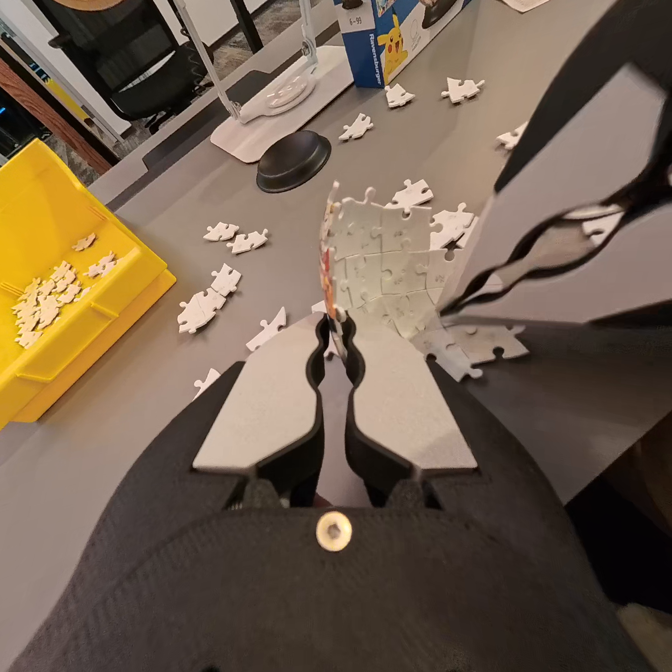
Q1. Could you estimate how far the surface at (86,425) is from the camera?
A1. 24.0 cm

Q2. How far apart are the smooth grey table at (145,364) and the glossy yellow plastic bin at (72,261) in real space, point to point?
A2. 27.7 cm

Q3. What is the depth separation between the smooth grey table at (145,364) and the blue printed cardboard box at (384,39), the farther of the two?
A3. 3.8 cm

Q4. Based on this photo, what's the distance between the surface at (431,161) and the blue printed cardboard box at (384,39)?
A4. 16.5 cm

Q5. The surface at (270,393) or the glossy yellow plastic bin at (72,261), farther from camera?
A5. The glossy yellow plastic bin at (72,261)

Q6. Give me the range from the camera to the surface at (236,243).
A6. 27.7 cm

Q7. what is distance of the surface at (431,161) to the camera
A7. 23.9 cm

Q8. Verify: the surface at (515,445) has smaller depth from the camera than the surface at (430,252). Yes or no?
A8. Yes

